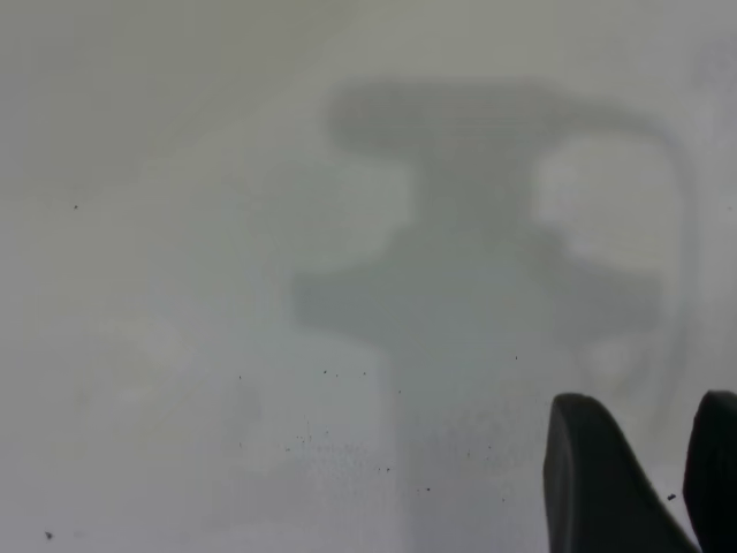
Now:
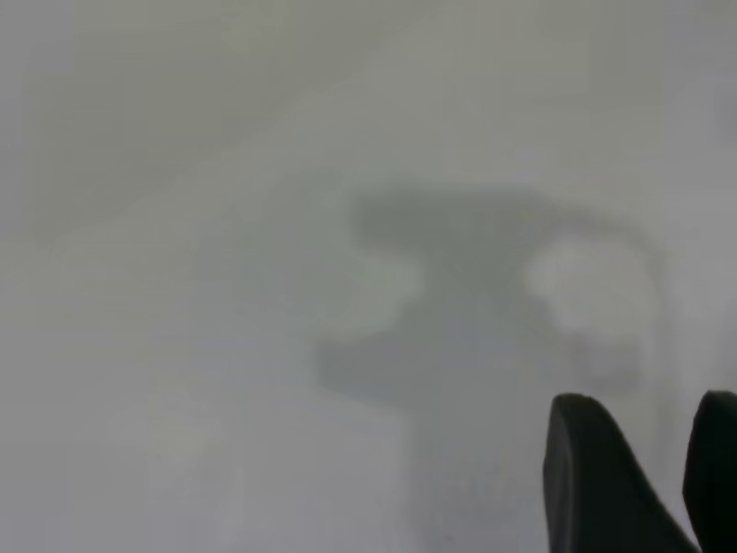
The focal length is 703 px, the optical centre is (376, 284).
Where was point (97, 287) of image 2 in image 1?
[19, 224]
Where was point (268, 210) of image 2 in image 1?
[216, 132]
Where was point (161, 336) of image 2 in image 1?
[99, 281]
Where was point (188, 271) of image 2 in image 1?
[125, 205]
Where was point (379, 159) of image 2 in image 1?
[347, 70]
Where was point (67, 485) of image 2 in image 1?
[4, 445]
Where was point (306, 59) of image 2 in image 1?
out of view
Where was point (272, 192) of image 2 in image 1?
[220, 111]
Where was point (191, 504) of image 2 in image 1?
[144, 464]
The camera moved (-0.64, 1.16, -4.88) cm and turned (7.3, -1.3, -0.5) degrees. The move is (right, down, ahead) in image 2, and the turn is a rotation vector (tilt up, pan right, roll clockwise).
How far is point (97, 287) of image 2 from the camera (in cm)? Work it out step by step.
Match in image 1: (19, 224)
Lens distortion: small
Corrected for the turn = (19, 224) rotated by (-7.3, 1.3, 0.5) degrees = (40, 311)
Disparity in x = 40 - 97 = -57 px
Pixels from centre = 40 - 376 = -336 px
Depth = (focal length · move right - pixels from centre · move ahead) / disparity = (703 · (-0.64) - (-336) · (-4.88)) / (-57) = (-449.92 - 1639.68) / (-57) = -2089.6 / (-57) = 36.7 cm
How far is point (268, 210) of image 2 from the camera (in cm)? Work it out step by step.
Match in image 1: (216, 132)
Lens distortion: small
Corrected for the turn = (216, 132) rotated by (-7.3, 1.3, 0.5) degrees = (237, 223)
Disparity in x = 237 - 268 = -31 px
Pixels from centre = 237 - 376 = -139 px
Depth = (focal length · move right - pixels from centre · move ahead) / disparity = (703 · (-0.64) - (-139) · (-4.88)) / (-31) = (-449.92 - 678.32) / (-31) = -1128.24 / (-31) = 36.4 cm
